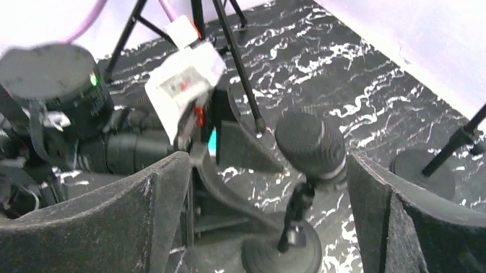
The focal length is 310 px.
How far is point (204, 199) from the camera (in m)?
0.249
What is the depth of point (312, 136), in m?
0.201
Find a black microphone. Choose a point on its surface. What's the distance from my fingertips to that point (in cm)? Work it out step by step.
Where the fingertips would meet: at (266, 158), depth ≈ 14.9 cm
Black microphone: at (308, 140), depth ≈ 20.0 cm
Ahead = object depth − fingertip depth = 20.0 − 14.9 = 5.1 cm
Right of the fingertips ≈ 2.4 cm
Down from the fingertips ≈ -0.6 cm
Distance = √(ahead² + right² + down²) = √(5.1² + 2.4² + (-0.6)²) = 5.7 cm
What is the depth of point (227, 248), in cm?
44.2
